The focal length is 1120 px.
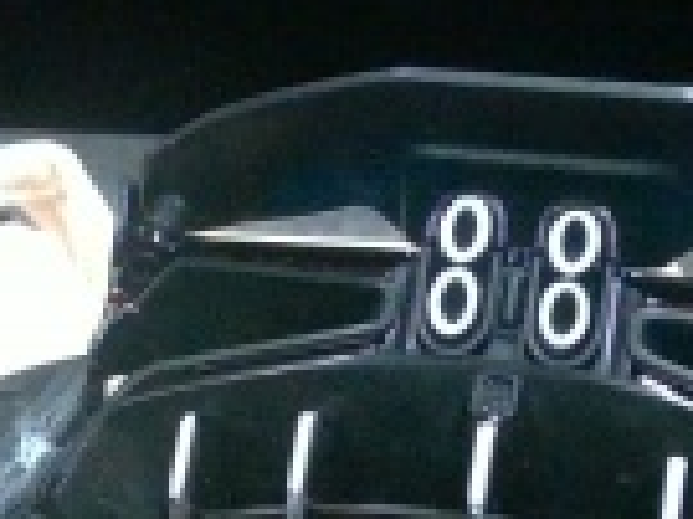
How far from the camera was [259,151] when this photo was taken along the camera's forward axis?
0.086m

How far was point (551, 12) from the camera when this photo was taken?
1322 millimetres

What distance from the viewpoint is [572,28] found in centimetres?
132.8

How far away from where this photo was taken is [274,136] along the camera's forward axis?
0.279 ft

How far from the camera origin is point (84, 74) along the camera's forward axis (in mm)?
1518

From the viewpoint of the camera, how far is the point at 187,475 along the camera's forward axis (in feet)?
0.248

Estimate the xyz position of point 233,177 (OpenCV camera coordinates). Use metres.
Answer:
(-0.009, -0.006, 0.087)

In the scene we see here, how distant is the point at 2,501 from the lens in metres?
0.080

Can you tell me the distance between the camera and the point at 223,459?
0.248 ft

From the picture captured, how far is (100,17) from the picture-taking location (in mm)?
1458
